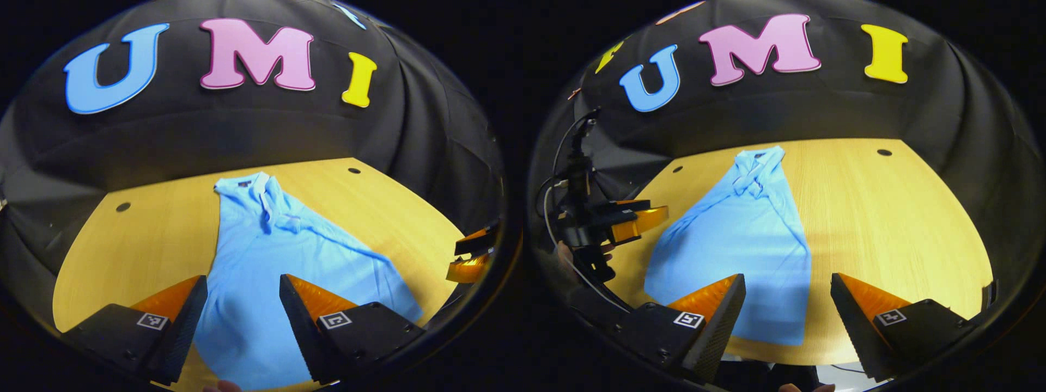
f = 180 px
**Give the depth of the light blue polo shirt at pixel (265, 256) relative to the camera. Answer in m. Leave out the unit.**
0.28

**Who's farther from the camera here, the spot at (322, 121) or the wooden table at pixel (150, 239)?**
spot at (322, 121)

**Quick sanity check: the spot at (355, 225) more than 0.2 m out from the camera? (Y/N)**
Y

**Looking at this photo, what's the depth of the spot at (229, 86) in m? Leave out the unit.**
0.37

